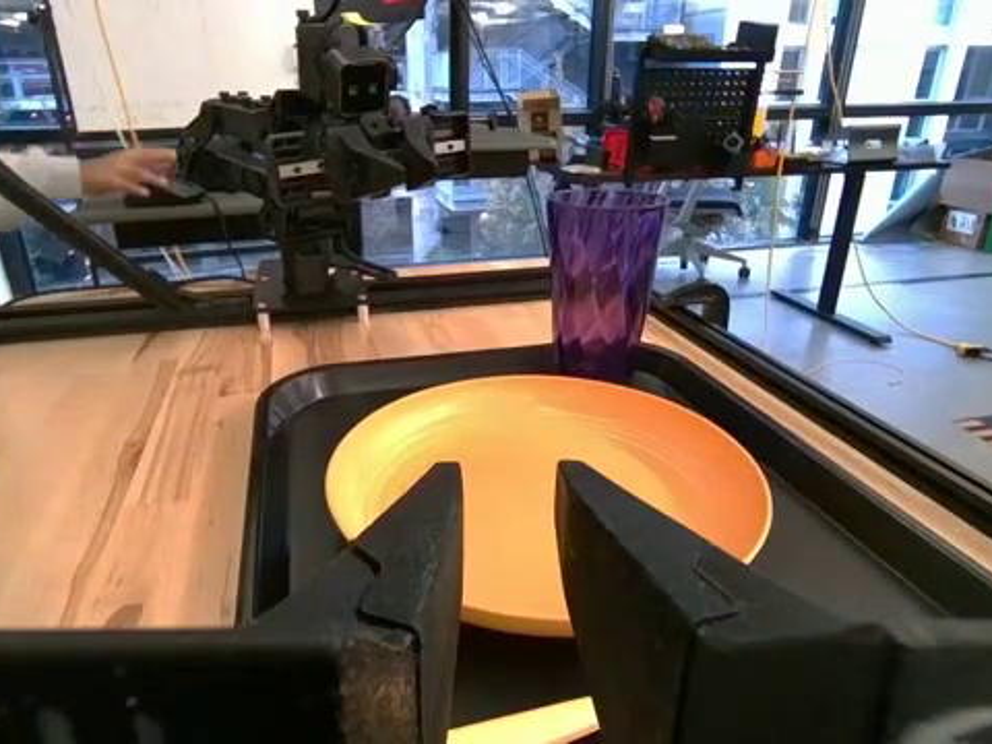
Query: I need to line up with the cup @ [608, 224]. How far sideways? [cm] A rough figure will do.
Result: Right by 10 centimeters
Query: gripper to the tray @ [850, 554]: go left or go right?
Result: Right
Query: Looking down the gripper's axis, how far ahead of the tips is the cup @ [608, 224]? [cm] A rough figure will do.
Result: 39 centimeters
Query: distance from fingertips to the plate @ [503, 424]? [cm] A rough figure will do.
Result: 38 centimeters
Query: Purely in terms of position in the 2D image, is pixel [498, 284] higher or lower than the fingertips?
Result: Higher
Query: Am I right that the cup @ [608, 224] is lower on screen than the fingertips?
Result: No
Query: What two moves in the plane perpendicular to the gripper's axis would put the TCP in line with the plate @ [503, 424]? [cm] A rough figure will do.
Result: Right by 3 centimeters; down by 15 centimeters
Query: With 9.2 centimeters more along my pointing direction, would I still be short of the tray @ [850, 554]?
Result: Yes
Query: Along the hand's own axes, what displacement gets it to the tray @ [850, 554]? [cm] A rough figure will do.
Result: Right by 21 centimeters; down by 17 centimeters; forward by 21 centimeters
